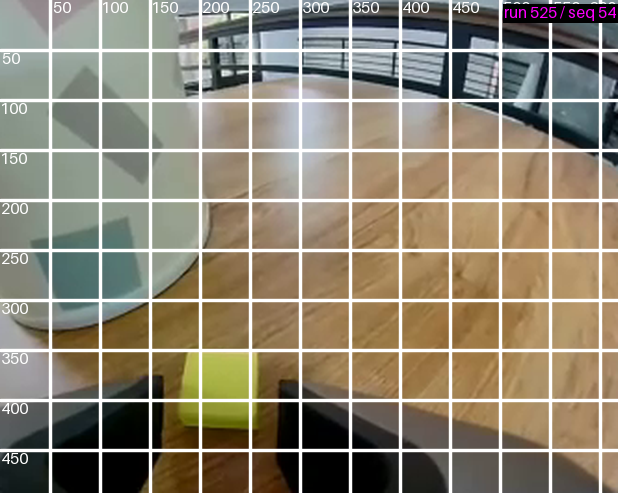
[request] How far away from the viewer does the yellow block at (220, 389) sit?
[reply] 110 millimeters
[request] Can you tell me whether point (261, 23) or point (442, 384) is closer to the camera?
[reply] point (442, 384)
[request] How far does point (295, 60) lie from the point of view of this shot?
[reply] 7452 millimeters
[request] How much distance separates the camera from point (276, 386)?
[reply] 118 millimeters
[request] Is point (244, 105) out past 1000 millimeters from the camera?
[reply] no
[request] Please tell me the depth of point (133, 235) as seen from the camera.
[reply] 119 millimeters
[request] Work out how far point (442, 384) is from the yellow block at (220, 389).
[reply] 102 millimeters
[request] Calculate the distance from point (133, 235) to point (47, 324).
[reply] 77 millimeters
